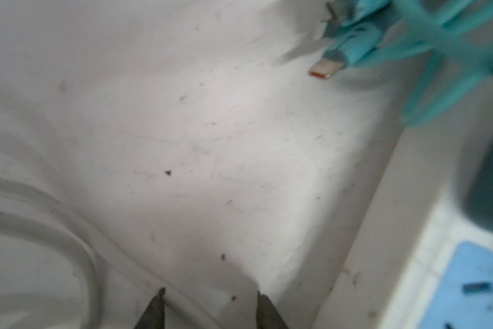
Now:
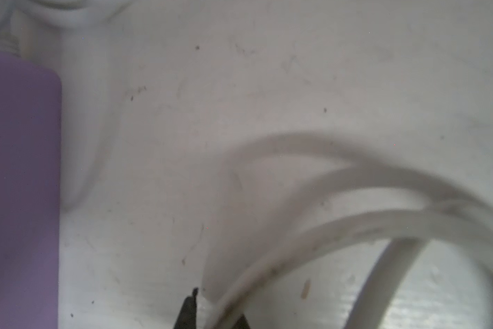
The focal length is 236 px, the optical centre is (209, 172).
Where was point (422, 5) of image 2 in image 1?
[75, 100]
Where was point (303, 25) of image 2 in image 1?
out of view
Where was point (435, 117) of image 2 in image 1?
[113, 179]
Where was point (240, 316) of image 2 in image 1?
on the gripper
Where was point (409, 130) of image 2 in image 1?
[101, 194]
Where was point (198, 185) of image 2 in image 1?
out of view
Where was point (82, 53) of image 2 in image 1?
out of view
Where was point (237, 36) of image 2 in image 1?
out of view
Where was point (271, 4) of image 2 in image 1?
out of view
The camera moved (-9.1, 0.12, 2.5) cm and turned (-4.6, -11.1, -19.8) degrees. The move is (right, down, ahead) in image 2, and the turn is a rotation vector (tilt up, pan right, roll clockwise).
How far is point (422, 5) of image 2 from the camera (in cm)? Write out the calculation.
In image 1: (75, 100)
Lens distortion: small, but non-square pixels can throw off triangulation
Depth ≈ 7.6 cm
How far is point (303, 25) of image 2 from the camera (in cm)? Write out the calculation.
In image 1: out of view, so can't triangulate
Depth ≈ 8.6 cm
